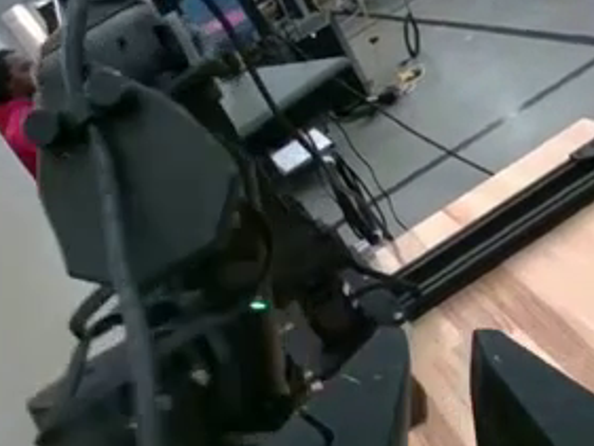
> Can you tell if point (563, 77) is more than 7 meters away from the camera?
No
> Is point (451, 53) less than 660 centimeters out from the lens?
Yes
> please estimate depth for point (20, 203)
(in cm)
49.6 centimeters
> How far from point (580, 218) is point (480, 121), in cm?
270.4 centimeters
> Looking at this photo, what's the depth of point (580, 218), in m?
0.699 meters
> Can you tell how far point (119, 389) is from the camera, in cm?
26.4 centimeters
